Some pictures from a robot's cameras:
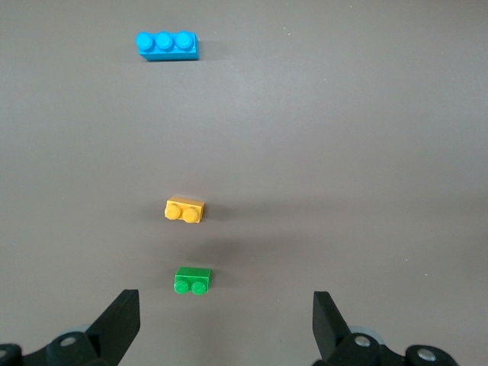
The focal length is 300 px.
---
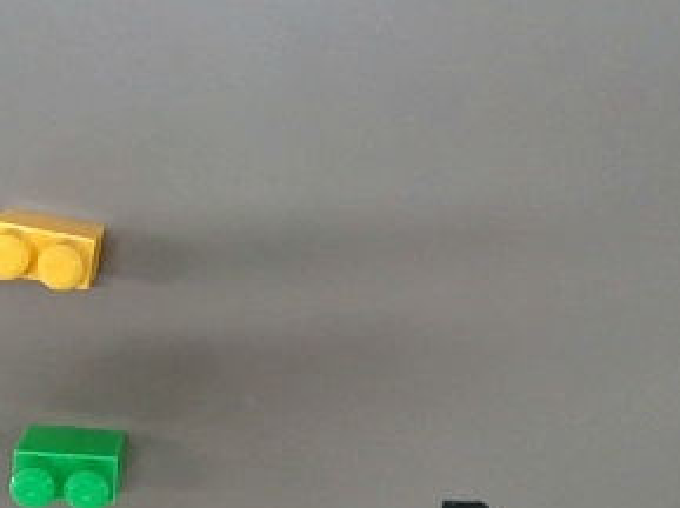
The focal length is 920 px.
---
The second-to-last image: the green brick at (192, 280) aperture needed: 0.067 metres
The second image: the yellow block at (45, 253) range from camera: 0.512 metres
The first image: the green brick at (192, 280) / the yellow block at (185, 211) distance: 0.135 metres
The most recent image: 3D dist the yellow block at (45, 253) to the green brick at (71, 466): 0.136 metres
